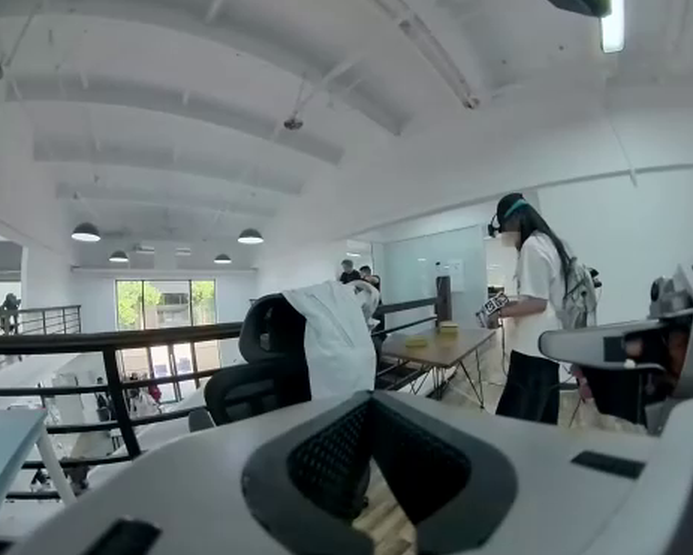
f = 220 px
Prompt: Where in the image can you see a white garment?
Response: column 333, row 337

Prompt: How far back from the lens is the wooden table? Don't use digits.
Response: one hundred seventy-three centimetres

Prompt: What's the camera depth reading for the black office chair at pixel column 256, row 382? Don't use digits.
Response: fifty centimetres

